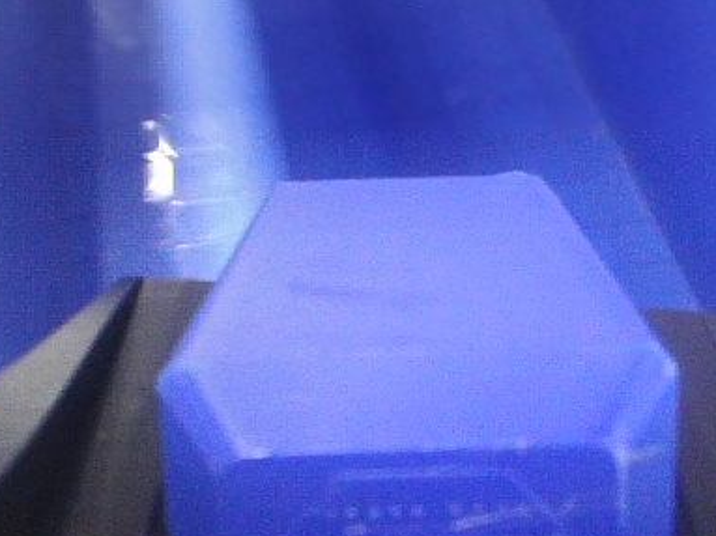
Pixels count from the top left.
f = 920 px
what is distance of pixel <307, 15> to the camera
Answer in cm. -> 57.2 cm.
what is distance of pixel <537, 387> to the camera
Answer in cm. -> 7.5 cm.
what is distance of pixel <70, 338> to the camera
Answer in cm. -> 9.8 cm.
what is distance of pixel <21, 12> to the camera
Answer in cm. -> 44.4 cm.
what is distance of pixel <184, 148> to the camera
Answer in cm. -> 50.9 cm.
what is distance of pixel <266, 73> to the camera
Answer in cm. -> 54.2 cm.
